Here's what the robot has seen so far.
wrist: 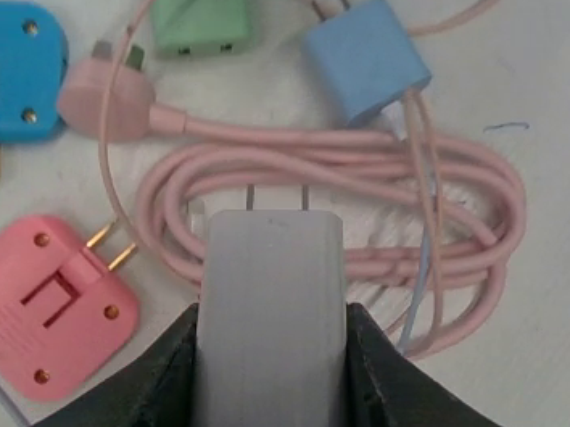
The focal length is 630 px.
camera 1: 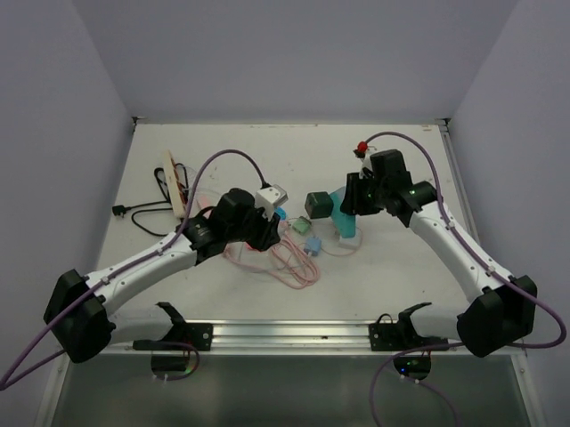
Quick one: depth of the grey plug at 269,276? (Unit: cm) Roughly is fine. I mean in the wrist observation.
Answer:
Looking through the camera, the grey plug at 269,276 is about 12 centimeters away.
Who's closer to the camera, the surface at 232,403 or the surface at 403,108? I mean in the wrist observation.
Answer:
Of the two, the surface at 232,403 and the surface at 403,108, the one nearest the camera is the surface at 232,403.
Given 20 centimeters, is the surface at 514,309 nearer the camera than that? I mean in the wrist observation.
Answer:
no
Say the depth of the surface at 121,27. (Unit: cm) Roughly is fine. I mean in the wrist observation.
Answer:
In camera coordinates, the surface at 121,27 has a depth of 27 centimeters.
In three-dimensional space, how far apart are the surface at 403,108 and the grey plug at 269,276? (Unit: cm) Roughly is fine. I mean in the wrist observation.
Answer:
The distance from the surface at 403,108 to the grey plug at 269,276 is 17 centimeters.
